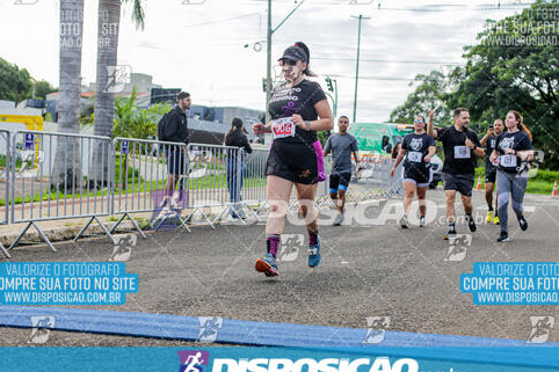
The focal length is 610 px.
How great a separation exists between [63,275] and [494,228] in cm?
805

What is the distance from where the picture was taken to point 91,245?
7.65 m

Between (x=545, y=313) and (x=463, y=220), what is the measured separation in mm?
8405

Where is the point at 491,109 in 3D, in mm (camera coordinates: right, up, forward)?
(13719, 4962, 38822)

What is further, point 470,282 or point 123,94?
point 123,94

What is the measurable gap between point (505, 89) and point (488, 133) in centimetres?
2969

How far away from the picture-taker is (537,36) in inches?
1480

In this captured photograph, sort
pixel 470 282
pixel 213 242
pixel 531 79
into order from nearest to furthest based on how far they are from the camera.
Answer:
pixel 470 282 < pixel 213 242 < pixel 531 79

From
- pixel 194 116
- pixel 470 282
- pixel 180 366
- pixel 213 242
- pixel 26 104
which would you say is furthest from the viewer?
pixel 194 116

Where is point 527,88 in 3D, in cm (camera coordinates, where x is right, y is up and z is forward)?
(1624, 639, 3920)

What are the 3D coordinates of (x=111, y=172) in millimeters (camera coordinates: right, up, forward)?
(-2274, 189, 8304)

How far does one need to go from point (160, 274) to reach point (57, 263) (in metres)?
1.08

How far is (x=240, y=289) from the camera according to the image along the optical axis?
4933mm

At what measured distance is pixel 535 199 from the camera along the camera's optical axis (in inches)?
937

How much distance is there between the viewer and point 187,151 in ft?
32.3

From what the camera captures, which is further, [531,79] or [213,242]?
[531,79]

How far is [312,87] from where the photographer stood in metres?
5.64

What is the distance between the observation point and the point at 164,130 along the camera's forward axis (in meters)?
10.1

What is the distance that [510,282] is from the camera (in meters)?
5.27

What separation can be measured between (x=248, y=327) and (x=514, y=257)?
458 centimetres

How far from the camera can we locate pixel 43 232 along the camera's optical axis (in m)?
7.67

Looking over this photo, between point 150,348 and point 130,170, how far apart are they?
575 centimetres

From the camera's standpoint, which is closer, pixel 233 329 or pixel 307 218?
pixel 233 329
